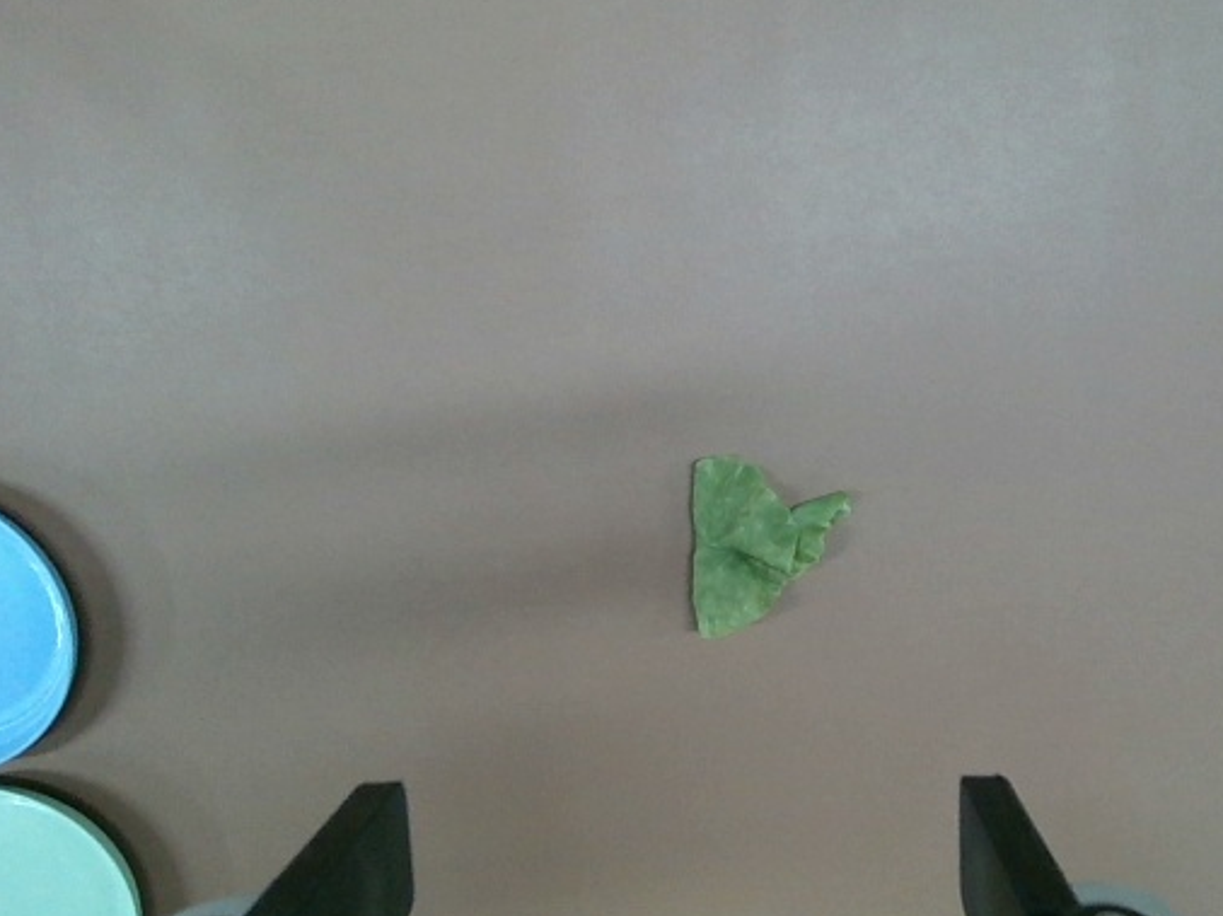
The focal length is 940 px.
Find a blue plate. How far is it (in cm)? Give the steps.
Pixel: (22, 610)
Edges: (24, 535), (24, 750)
Apparent size = 750 - 535 = 215 px
True size ≈ 14.3 cm
Distance from the camera = focal length * true size / apparent size = 940 * 14.3 / 215 = 62.5 cm
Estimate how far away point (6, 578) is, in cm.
59.5
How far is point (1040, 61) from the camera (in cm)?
55.3
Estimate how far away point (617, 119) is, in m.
0.559
